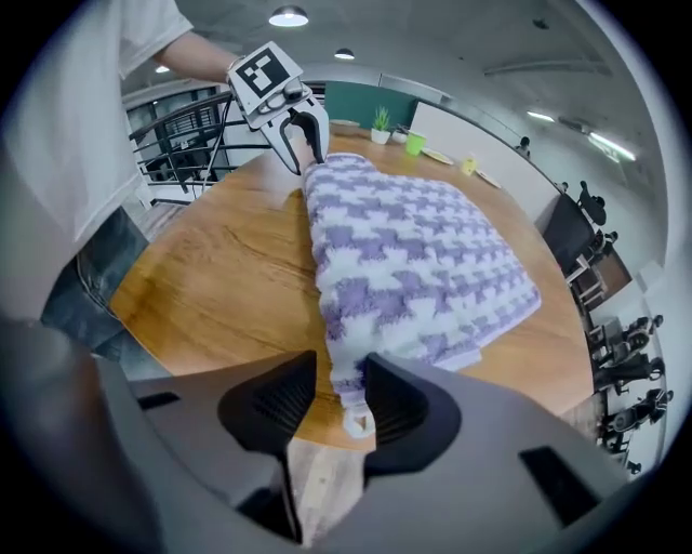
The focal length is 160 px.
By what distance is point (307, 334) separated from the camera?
137 mm

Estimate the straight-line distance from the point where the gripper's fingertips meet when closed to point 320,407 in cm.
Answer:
5.3

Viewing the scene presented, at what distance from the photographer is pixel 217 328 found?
126mm

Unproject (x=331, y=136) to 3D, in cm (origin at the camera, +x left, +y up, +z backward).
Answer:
(4.2, 48.9, -47.6)

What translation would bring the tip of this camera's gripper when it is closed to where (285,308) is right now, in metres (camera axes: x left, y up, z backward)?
(0.047, 0.021, -0.040)

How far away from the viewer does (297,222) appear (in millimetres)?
211

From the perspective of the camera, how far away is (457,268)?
192 mm

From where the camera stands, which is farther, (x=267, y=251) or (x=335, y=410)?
(x=267, y=251)

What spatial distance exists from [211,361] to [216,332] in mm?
27

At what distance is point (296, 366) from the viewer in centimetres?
8.0

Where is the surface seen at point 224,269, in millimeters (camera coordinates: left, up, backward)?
(134, 5, -159)

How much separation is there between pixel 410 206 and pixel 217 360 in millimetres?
329

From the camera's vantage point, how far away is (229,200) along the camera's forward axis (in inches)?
8.92

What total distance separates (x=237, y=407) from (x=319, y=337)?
0.096 metres

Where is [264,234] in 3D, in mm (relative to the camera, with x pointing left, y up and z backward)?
(101, 52, -194)

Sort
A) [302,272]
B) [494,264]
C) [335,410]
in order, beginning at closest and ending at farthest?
[335,410] → [302,272] → [494,264]

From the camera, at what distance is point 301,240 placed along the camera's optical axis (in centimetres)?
19.4

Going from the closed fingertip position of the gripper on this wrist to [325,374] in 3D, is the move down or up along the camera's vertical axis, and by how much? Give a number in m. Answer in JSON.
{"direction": "down", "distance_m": 0.030}

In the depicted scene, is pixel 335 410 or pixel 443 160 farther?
pixel 443 160

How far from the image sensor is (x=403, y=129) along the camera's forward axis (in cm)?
50.9

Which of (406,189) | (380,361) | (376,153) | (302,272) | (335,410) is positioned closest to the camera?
(380,361)

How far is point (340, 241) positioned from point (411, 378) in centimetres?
11.3

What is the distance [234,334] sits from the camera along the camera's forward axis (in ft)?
0.414

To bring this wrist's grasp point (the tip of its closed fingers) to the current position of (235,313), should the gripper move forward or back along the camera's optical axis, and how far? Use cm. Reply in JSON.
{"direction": "forward", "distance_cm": 3.0}

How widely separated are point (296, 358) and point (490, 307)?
229 millimetres

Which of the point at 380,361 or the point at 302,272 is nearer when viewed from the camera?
the point at 380,361

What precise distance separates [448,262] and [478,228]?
163 millimetres
